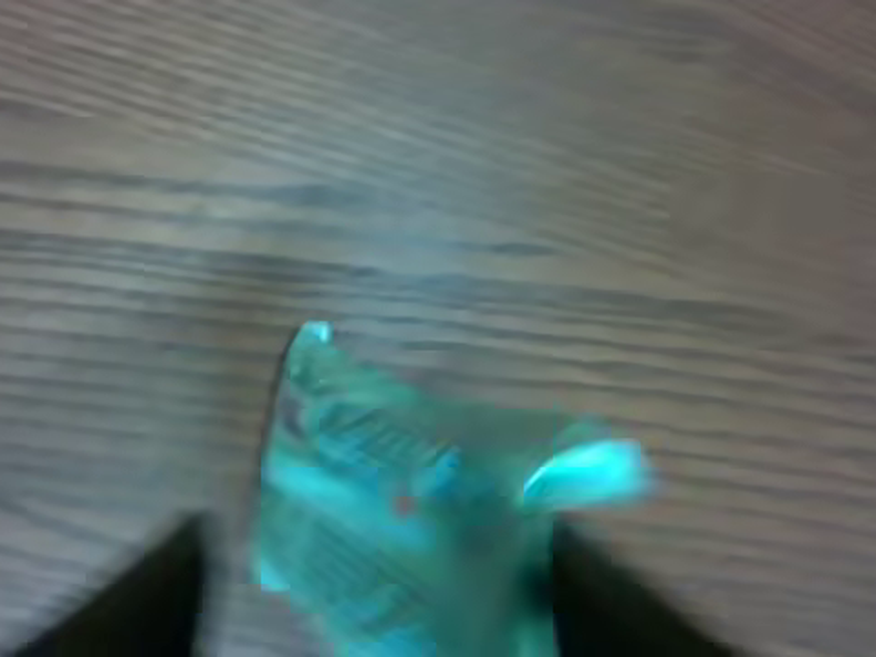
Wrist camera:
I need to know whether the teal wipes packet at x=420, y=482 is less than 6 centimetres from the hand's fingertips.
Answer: no
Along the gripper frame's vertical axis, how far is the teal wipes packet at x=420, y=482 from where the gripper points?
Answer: down: 5.3 centimetres
